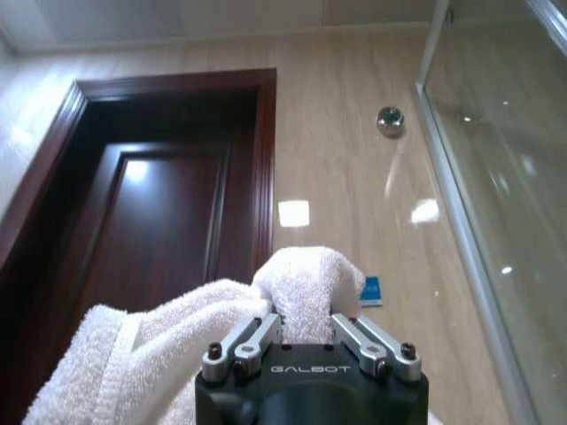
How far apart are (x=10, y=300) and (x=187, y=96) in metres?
0.693

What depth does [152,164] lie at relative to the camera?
1.054m

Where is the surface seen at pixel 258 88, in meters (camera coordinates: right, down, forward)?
(-0.107, -0.358, 1.046)

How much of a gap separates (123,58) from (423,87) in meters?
1.174

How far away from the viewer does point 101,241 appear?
2.969ft

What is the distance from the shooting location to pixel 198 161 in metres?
1.052

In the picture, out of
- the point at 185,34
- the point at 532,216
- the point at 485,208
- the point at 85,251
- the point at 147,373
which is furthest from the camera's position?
the point at 185,34

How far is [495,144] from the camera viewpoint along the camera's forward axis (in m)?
0.672

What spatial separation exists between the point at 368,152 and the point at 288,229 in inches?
13.09

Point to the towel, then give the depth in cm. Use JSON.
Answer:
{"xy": [178, 336], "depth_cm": 18.0}

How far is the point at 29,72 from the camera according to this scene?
45.92 inches

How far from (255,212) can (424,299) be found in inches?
18.16

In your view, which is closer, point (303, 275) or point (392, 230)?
point (303, 275)

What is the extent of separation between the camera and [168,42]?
1.212 metres

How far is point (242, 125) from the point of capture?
3.613ft

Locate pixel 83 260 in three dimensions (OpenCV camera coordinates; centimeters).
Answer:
(-63.2, 9.9, 87.6)

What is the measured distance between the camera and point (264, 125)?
0.959 m

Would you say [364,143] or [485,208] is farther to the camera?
[364,143]
